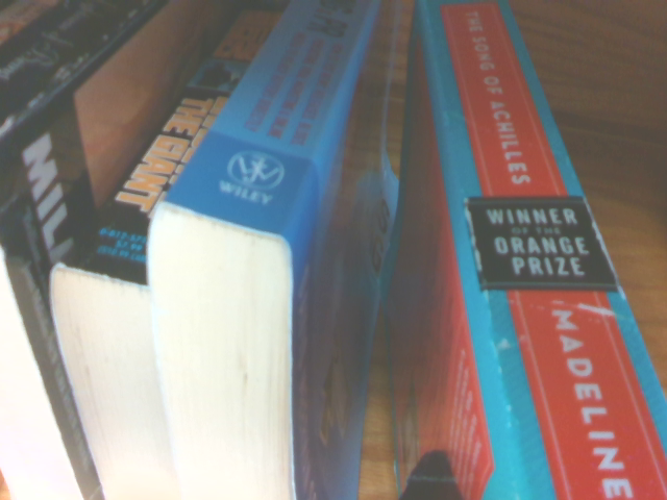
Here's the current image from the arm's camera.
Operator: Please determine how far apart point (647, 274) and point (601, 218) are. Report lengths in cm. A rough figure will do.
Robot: Around 4 cm
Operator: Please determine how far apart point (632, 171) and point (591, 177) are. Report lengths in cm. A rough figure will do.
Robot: Around 3 cm
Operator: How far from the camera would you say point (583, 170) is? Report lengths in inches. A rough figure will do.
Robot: Around 15 in
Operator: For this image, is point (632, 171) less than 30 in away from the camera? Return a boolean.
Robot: True
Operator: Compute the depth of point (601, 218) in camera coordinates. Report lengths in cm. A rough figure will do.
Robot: Around 35 cm
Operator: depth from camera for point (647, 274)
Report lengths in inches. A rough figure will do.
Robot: Around 13 in
